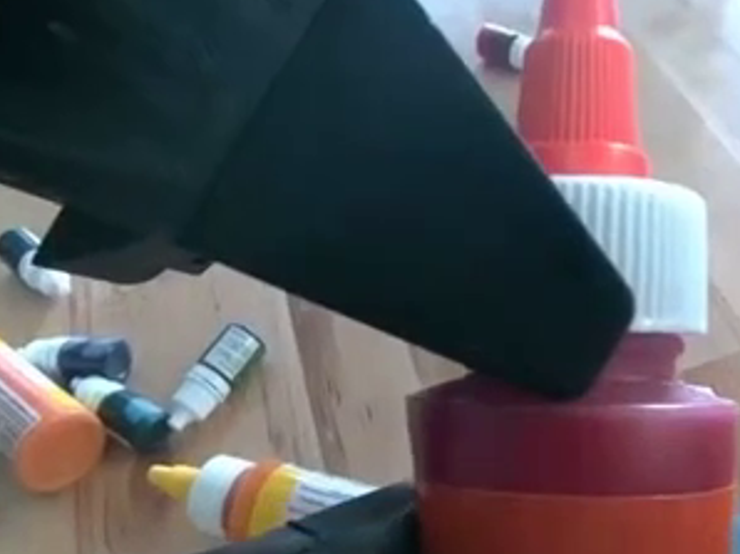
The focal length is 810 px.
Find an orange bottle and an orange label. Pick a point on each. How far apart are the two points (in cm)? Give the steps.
Orange bottle: pixel (8, 401), depth ≈ 29.3 cm
Orange label: pixel (522, 547), depth ≈ 6.9 cm
Offset in the image plane ≈ 17.6 cm
Depth offset = 29.3 - 6.9 = 22.4 cm
Distance = sqrt(offset in the image plane^2 + depth offset^2) = sqrt(17.6^2 + 22.4^2) = 28.5 cm
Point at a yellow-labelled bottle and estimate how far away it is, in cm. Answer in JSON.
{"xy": [242, 495], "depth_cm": 26.5}
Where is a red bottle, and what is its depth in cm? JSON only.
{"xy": [577, 493], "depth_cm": 6.8}
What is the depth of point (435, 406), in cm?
7.5
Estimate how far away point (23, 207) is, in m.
0.414
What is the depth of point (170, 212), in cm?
6.2
